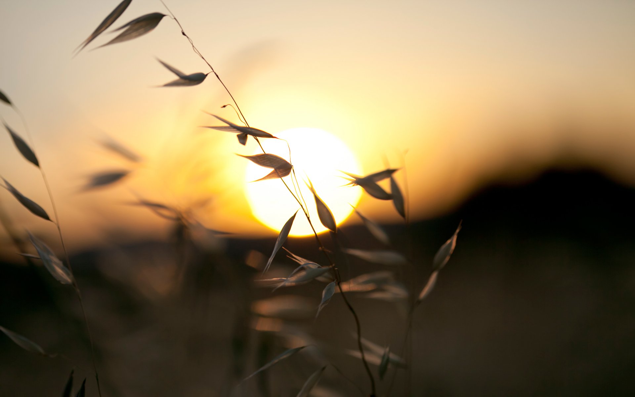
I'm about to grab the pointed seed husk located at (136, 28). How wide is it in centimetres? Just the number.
0.6
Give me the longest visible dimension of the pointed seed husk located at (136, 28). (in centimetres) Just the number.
2.4
